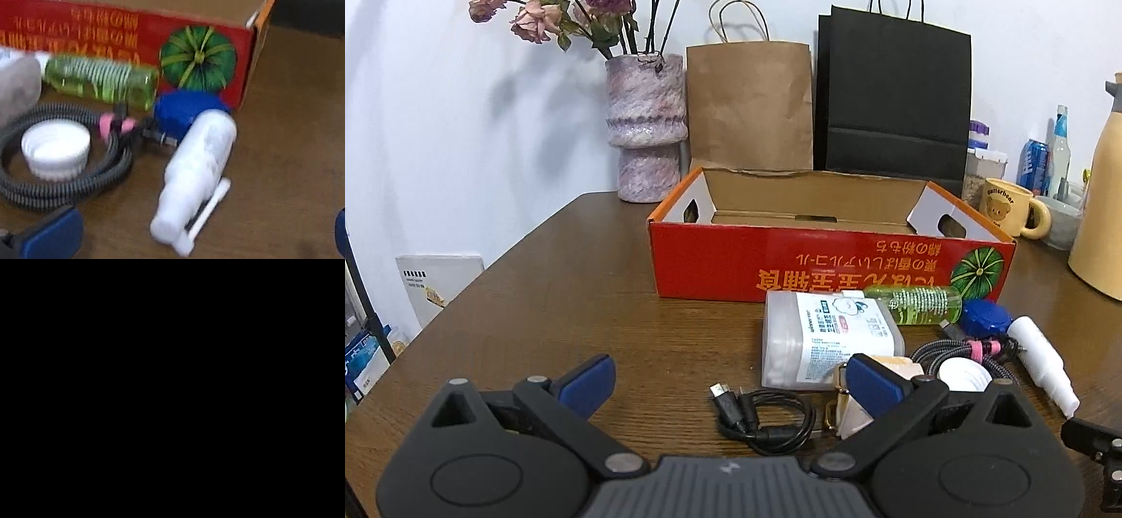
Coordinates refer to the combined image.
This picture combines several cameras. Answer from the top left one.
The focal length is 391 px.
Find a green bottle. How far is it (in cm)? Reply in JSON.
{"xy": [105, 78], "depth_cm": 28.1}
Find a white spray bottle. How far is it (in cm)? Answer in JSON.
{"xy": [196, 164], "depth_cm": 20.1}
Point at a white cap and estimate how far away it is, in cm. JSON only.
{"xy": [56, 148], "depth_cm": 21.2}
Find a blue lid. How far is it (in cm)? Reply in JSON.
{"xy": [184, 110], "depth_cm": 26.8}
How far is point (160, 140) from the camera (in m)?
0.228
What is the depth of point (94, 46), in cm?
30.4
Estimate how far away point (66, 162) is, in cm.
20.7
